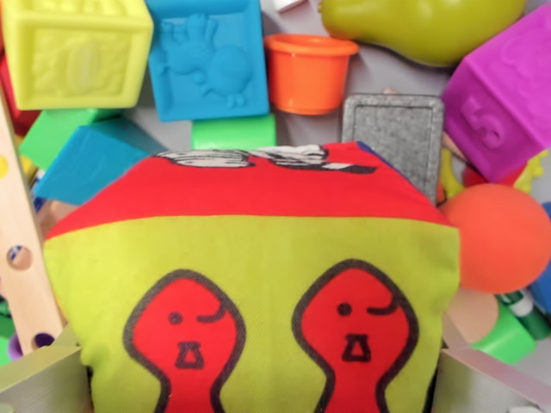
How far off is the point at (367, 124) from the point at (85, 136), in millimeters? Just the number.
142
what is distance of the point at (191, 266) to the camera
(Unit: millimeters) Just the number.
74
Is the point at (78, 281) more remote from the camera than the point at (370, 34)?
No.
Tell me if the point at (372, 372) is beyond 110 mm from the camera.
No.
